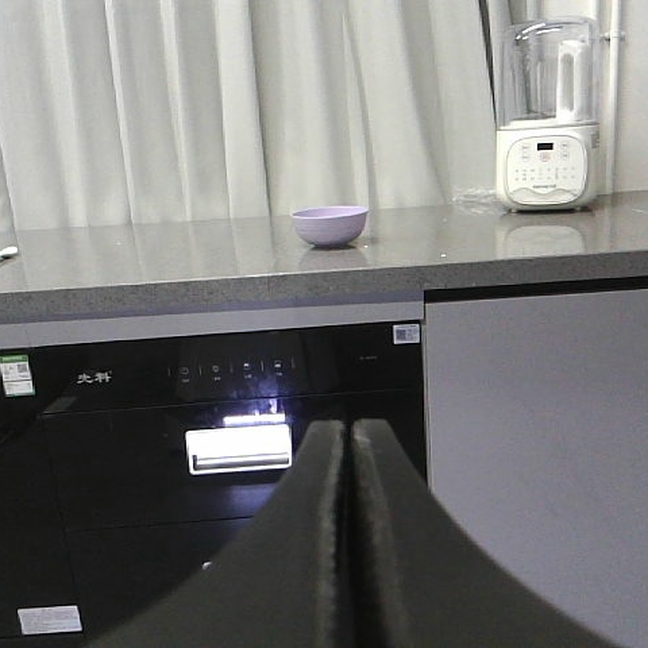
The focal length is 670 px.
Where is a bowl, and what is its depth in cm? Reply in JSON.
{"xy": [334, 226], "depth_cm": 109.2}
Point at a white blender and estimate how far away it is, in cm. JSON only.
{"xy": [547, 165], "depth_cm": 130.1}
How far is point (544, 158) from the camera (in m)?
1.30
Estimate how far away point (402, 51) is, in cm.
149.4
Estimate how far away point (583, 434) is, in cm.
106.2
